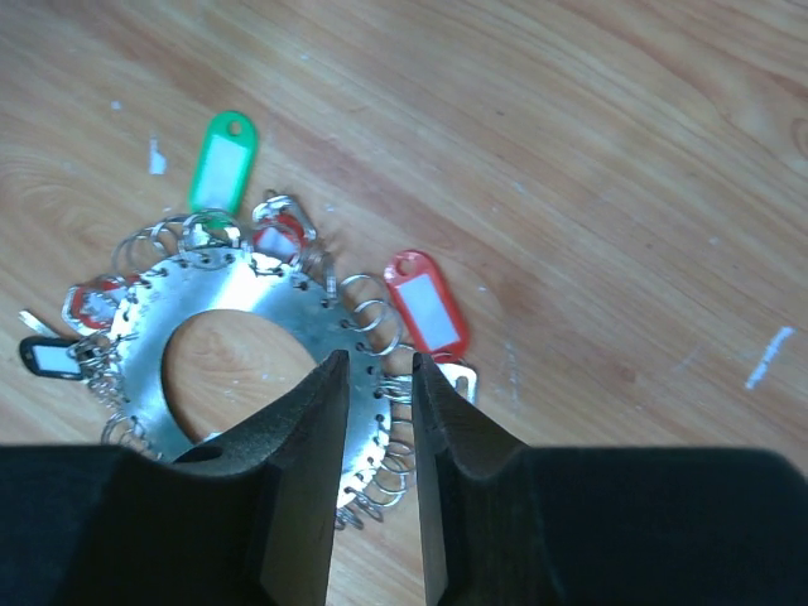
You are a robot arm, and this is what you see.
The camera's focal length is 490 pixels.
After the wrist spins the camera 360 degrees about its viewing axis, where does the green tag at column 231, row 138 appear, left or right?
A: left
B: right
A
Which side of the green tag at column 231, row 138 is the red tag at column 422, row 297 not on, left or right?
A: right
B: left
B
